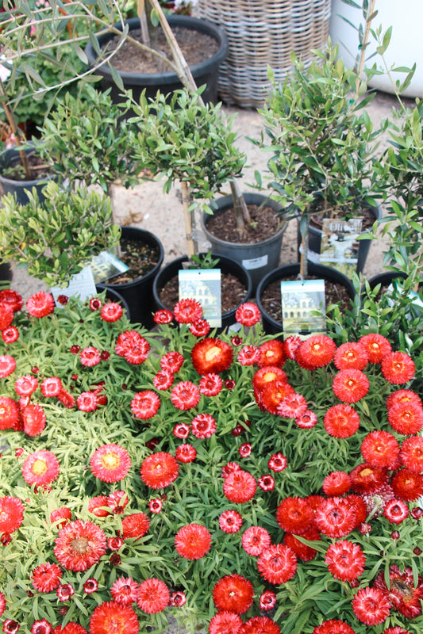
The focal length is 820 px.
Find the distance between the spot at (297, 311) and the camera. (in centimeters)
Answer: The depth is 170.5 cm.
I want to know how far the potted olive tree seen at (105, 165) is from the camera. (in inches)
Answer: Somewhere near 72.2 in.
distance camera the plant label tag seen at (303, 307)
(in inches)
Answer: Approximately 67.2 in.
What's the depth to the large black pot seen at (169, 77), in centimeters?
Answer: The camera is 223.4 cm from the large black pot seen at (169, 77).
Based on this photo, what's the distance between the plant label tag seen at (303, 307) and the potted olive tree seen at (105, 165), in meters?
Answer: My estimate is 0.554 m.
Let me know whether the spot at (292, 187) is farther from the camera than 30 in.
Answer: Yes
